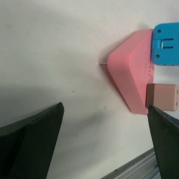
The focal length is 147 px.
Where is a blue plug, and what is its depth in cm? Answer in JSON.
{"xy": [171, 44], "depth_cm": 22.5}
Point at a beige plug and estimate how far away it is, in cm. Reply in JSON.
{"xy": [163, 97], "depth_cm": 22.0}
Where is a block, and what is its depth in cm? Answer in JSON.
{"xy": [131, 80], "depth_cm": 19.1}
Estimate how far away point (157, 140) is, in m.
0.12
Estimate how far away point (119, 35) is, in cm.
23.2
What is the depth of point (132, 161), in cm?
29.2
